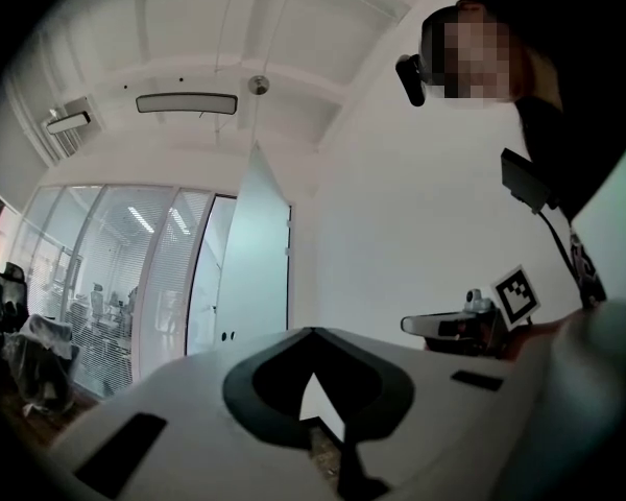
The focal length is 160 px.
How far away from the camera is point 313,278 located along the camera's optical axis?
1608 millimetres

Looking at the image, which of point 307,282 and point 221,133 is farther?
point 221,133

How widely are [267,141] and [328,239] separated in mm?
1938

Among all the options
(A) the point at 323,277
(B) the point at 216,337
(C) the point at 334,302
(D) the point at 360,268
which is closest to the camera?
(B) the point at 216,337

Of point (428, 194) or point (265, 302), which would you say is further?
point (265, 302)

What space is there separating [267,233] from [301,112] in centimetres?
205.2

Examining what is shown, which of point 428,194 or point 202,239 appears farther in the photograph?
point 202,239

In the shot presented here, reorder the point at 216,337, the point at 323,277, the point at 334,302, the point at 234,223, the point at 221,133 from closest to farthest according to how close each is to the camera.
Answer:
the point at 216,337 → the point at 234,223 → the point at 334,302 → the point at 323,277 → the point at 221,133

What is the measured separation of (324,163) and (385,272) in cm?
173.0

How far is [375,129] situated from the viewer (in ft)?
3.404

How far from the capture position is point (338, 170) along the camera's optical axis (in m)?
1.525

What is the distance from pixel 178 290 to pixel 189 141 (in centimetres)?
207.2

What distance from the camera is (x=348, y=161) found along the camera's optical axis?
4.452 feet

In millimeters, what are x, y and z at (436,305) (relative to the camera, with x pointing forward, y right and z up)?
(511, 492, -220)

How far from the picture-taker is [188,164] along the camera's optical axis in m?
1.537

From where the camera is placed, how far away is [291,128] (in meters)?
2.147

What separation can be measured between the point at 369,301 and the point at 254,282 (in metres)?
0.704

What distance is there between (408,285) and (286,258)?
1.194m

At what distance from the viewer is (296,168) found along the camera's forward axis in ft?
6.952

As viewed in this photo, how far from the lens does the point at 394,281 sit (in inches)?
28.95

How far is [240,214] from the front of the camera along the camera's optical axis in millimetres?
823

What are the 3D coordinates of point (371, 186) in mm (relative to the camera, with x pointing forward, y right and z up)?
(1017, 412, 452)

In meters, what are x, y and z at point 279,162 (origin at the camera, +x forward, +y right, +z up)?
(2.046, -0.486, 1.257)
